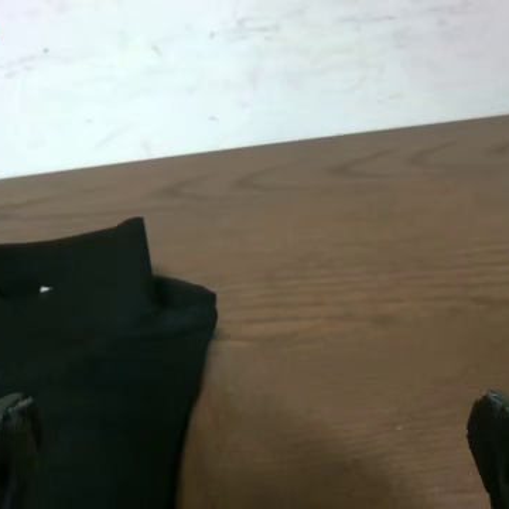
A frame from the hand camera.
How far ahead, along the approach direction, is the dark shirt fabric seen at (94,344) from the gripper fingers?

142 millimetres

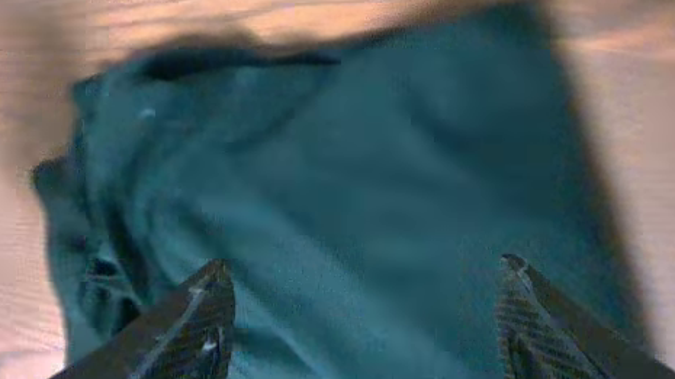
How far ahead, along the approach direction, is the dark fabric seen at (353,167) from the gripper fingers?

145 millimetres

